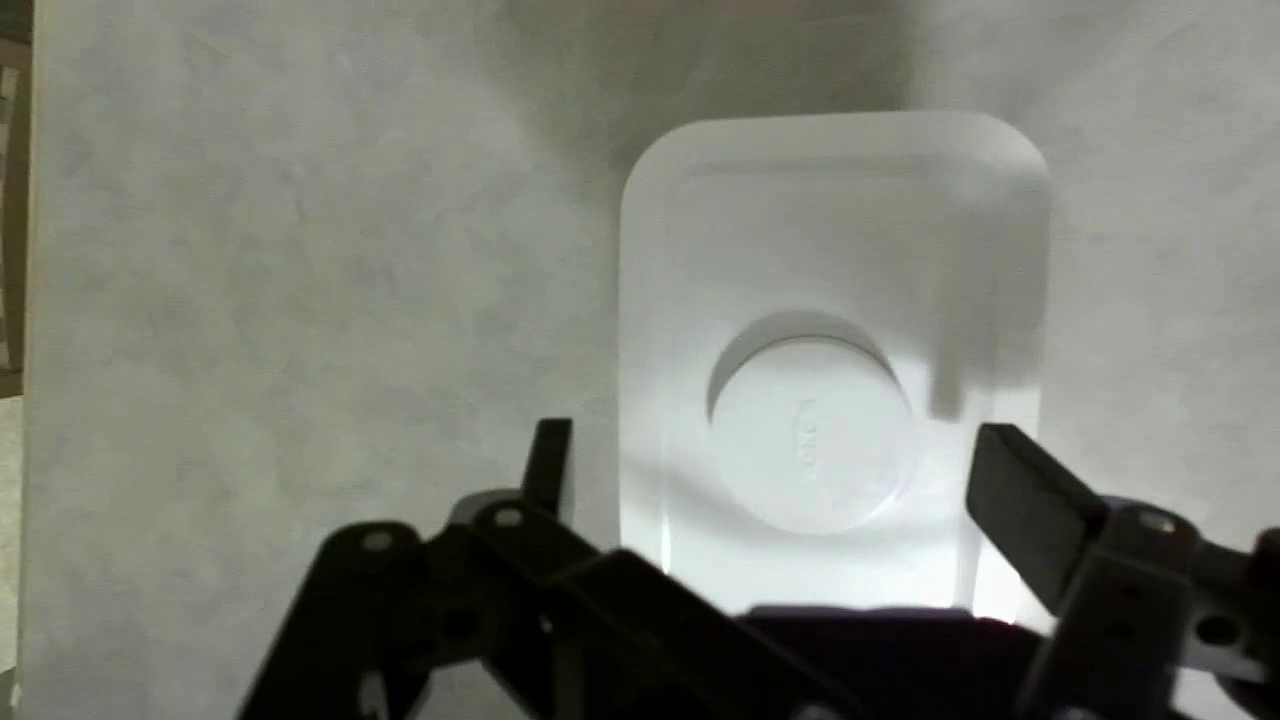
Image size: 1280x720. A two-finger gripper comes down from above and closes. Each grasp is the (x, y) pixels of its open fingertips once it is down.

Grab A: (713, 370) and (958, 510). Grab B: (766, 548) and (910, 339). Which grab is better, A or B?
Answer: B

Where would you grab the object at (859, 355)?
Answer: [[763, 561], [895, 307]]

